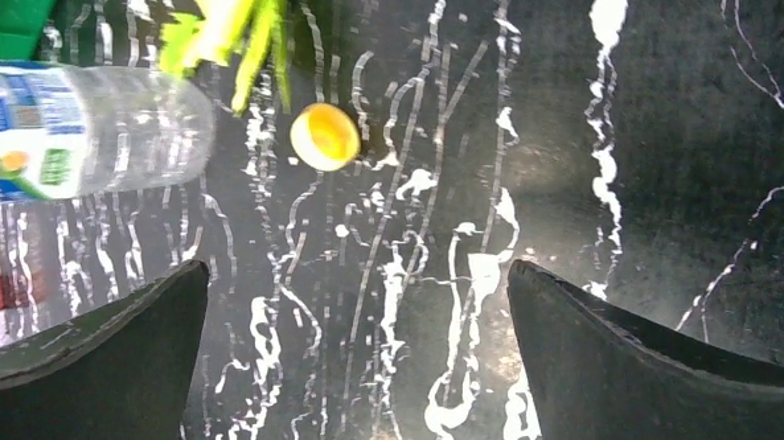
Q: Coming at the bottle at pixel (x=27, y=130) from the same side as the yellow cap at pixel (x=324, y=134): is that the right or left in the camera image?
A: right
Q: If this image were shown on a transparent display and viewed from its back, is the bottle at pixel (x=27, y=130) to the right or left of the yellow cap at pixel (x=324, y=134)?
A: right
